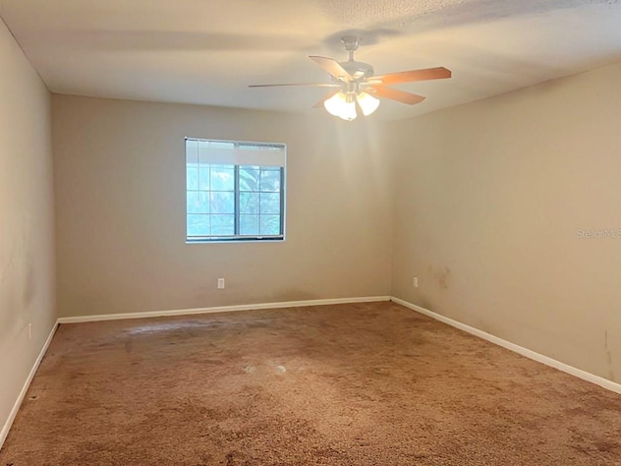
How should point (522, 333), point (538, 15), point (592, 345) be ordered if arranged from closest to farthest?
point (538, 15) → point (592, 345) → point (522, 333)

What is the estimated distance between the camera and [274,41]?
2644mm

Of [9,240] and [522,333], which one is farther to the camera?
[522,333]

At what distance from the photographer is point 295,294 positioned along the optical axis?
5.17 meters

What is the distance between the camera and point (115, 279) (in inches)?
177

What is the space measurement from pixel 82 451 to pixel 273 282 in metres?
3.03

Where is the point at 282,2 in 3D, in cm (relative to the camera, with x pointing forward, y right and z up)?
(210, -14, 112)

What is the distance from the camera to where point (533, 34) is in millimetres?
2476

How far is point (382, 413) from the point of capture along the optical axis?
261 centimetres

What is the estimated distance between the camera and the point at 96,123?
4318mm

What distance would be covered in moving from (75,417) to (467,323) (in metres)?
3.45

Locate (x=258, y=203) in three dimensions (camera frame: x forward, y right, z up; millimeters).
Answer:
(5043, -603, 339)

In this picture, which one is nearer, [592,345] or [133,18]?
[133,18]

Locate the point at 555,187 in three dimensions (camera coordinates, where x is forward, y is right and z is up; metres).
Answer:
(3.38, 1.92, 0.36)

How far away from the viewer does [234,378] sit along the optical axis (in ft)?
10.0

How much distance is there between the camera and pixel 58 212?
4258 mm

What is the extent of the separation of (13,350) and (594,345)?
3.84m

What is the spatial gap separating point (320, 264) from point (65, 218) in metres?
2.79

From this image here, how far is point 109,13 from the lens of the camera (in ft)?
7.50

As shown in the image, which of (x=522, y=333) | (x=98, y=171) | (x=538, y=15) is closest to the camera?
(x=538, y=15)

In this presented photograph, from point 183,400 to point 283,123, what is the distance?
10.6ft

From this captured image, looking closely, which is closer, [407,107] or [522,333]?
[522,333]

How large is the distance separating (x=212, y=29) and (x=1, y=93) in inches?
49.0
